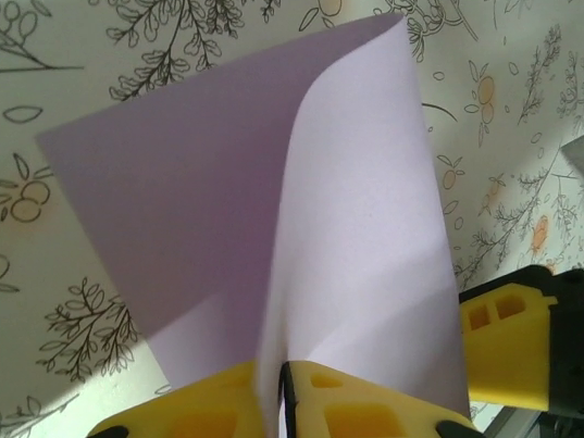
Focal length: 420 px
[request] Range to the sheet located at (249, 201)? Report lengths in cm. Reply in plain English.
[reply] From the lens, the sheet located at (249, 201) is about 10.4 centimeters away.
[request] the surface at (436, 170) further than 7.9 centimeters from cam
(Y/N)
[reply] Y.
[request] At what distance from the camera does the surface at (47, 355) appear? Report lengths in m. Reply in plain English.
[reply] The distance from the camera to the surface at (47, 355) is 0.090 meters.
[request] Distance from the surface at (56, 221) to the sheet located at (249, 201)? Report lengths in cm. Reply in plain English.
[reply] The real-world distance between the sheet located at (249, 201) and the surface at (56, 221) is approximately 4.3 centimeters.
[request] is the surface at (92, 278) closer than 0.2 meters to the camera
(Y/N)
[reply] Y.
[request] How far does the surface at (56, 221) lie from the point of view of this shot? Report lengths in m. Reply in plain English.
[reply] From the lens, the surface at (56, 221) is about 0.086 meters away.
